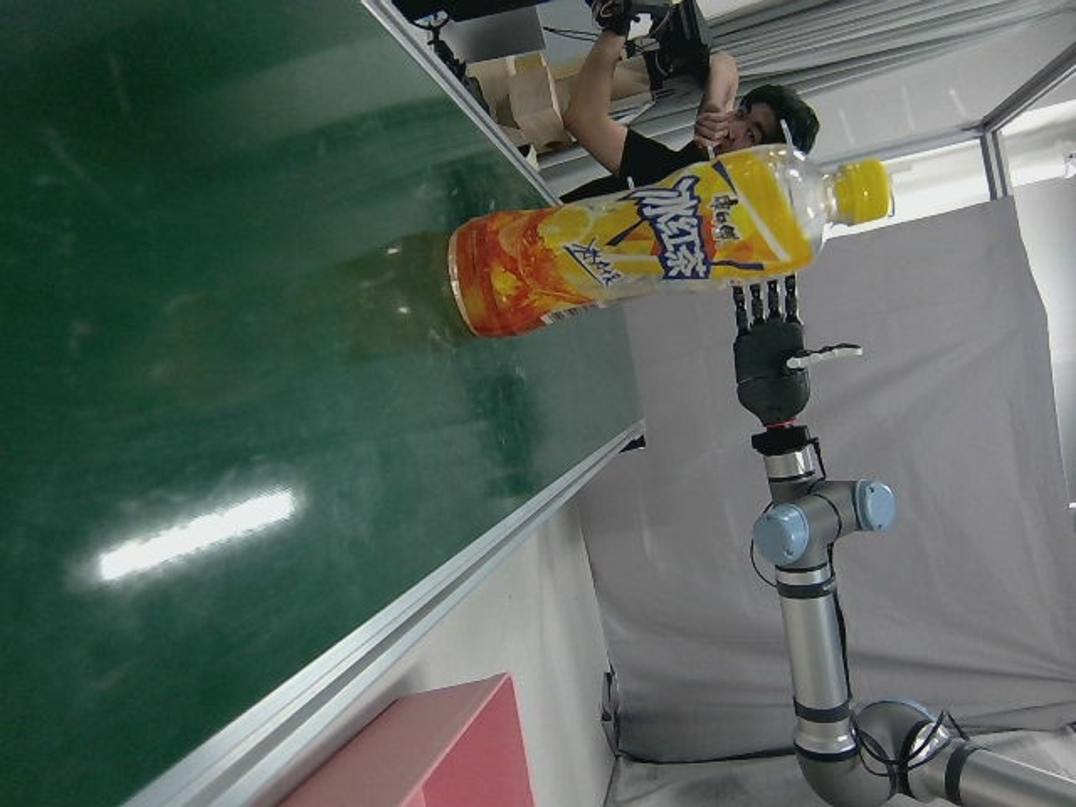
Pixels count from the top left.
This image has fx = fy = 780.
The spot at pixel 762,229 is 156 millimetres above the table.
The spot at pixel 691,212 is 125 millimetres above the table.
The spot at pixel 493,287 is 20 millimetres above the table.
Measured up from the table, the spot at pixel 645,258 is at 99 millimetres.
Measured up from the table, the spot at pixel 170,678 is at 0 millimetres.
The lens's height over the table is 115 millimetres.
